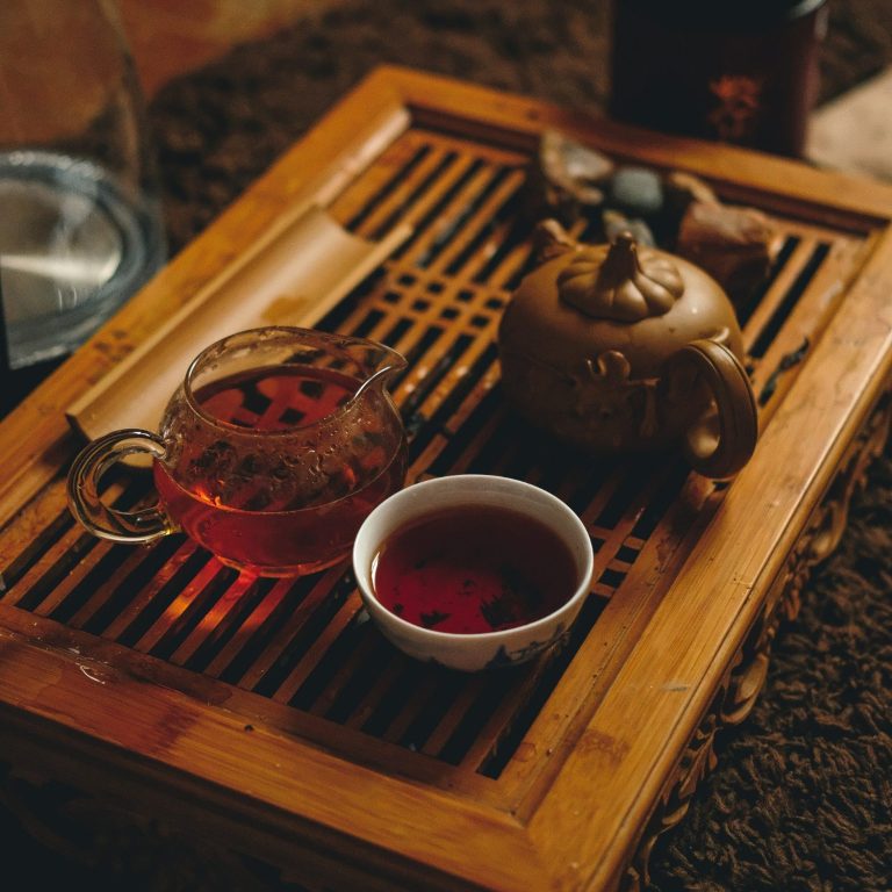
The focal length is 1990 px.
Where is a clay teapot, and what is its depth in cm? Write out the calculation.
Pixel: (628, 353)
Edge pixels: (522, 283), (756, 437)
Size in pixels = √((756 - 522)² + (437 - 283)²) = 280 px
Actual size ≈ 9.3 cm
Depth = focal length × actual size / size in pixels = 1990 × 9.3 / 280 = 66.1 cm
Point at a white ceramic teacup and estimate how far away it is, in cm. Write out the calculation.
Pixel: (469, 500)
Edge pixels: (353, 553), (588, 585)
Size in pixels = √((588 - 353)² + (585 - 553)²) = 237 px
Actual size ≈ 7.3 cm
Depth = focal length × actual size / size in pixels = 1990 × 7.3 / 237 = 61.3 cm
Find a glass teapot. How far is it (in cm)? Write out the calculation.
Pixel: (261, 452)
Edge pixels: (78, 519), (391, 403)
Size in pixels = √((391 - 78)² + (519 - 403)²) = 334 px
Actual size ≈ 10.6 cm
Depth = focal length × actual size / size in pixels = 1990 × 10.6 / 334 = 63.2 cm
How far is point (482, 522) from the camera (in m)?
0.633
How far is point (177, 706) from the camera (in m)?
0.607
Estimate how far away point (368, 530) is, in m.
0.618
